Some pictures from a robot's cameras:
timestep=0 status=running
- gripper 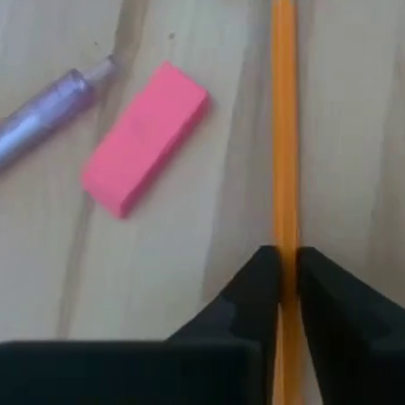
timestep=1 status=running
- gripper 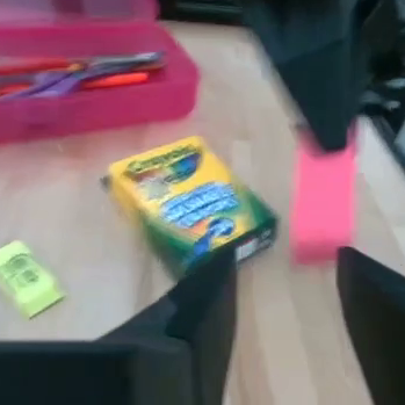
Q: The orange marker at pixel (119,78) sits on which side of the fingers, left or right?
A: Left, that's it.
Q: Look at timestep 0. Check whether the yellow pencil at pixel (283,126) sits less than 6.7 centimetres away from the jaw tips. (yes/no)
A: yes
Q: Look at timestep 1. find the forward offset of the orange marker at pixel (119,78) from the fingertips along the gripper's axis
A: Around 29.0 centimetres forward.
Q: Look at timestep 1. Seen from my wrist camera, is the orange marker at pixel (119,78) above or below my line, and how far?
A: You need 4.2 centimetres up.
